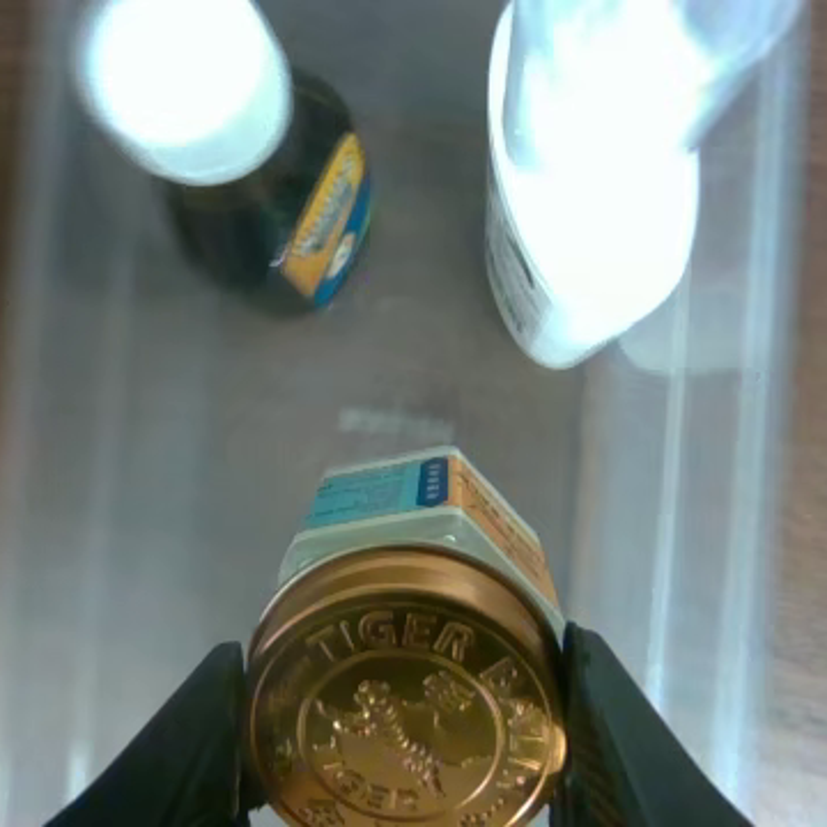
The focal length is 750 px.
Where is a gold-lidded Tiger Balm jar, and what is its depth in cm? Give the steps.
Pixel: (403, 653)
Edge pixels: (253, 637), (557, 637)
Size in the image = 557 - 253 = 304 px
True size ≈ 3.4 cm
Distance from the camera = focal length · true size / size in the image = 750 · 3.4 / 304 = 8.4 cm
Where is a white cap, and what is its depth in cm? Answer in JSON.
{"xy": [182, 79], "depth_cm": 12.1}
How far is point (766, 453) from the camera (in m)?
0.219
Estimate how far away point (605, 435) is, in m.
0.223
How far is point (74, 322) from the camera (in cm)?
23.9
